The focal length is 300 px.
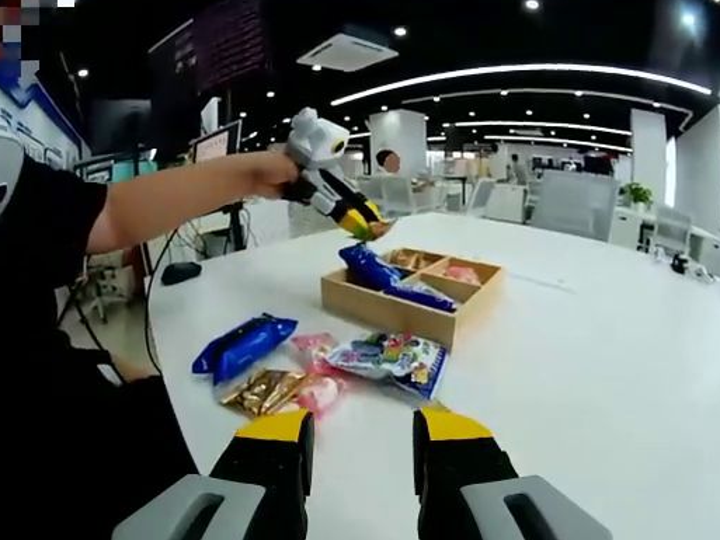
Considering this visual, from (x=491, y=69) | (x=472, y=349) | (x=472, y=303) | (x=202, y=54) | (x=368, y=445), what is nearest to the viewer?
(x=368, y=445)

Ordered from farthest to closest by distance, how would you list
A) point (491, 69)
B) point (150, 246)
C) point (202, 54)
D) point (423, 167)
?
1. point (423, 167)
2. point (491, 69)
3. point (150, 246)
4. point (202, 54)

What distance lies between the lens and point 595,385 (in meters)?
0.212

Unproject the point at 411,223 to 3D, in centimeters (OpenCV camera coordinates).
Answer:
(18.5, -16.6, 104.0)

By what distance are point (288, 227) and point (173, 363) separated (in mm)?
2045

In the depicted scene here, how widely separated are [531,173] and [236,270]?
5783 millimetres

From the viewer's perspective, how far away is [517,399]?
0.221 metres

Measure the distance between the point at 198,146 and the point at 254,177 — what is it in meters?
0.779

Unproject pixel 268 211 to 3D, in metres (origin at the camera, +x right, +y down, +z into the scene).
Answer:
(-0.680, -0.442, 2.110)

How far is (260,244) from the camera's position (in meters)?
2.157

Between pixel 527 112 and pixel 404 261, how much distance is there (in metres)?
6.027

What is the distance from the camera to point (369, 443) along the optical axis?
0.640 ft

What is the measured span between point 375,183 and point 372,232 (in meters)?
3.048

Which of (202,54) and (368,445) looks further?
(202,54)

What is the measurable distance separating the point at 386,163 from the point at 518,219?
3013mm

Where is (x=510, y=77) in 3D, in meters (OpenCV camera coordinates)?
(2.395, -3.118, 3.571)

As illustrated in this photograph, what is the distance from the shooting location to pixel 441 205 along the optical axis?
3548 mm

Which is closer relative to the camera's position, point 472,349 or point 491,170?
point 472,349

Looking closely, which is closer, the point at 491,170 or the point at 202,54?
the point at 202,54

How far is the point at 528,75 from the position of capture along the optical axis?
3.328m

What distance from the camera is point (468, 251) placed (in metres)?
0.676

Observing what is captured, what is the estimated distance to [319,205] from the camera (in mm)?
395

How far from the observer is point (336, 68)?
3.208 meters
